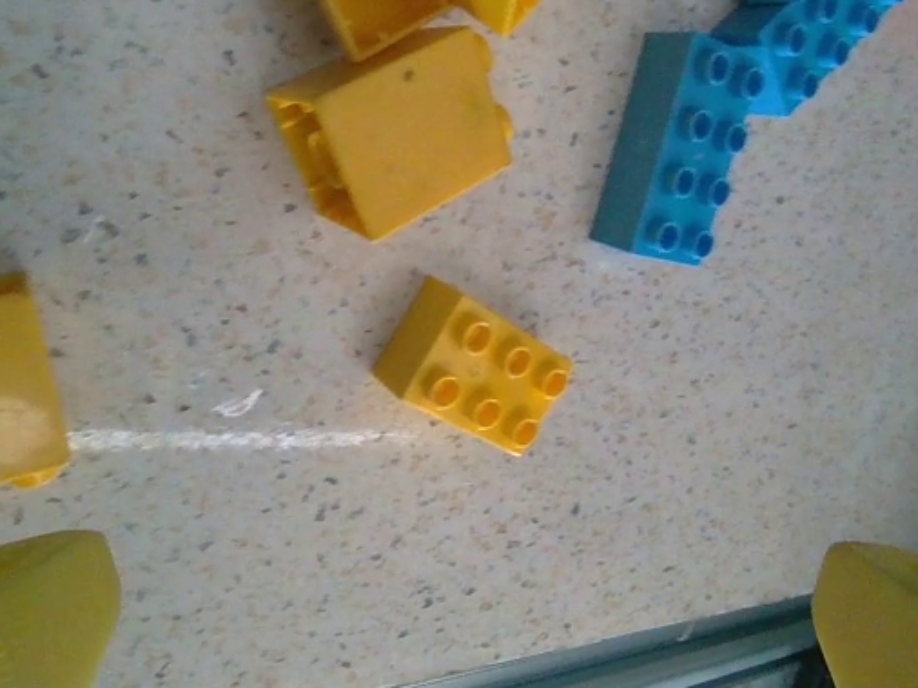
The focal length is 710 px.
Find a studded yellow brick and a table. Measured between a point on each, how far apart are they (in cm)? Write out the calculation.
Studded yellow brick: pixel (472, 365), depth ≈ 18.7 cm
Table: pixel (463, 661), depth ≈ 25.1 cm
Offset across the image ≈ 11.0 cm
Depth offset = 25.1 - 18.7 = 6.4 cm
Total distance = √(offset across the image² + depth offset²) = √(11.0² + 6.4²) = 12.7 cm
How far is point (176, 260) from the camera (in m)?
0.16
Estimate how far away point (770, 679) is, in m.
0.39
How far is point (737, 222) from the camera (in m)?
0.25
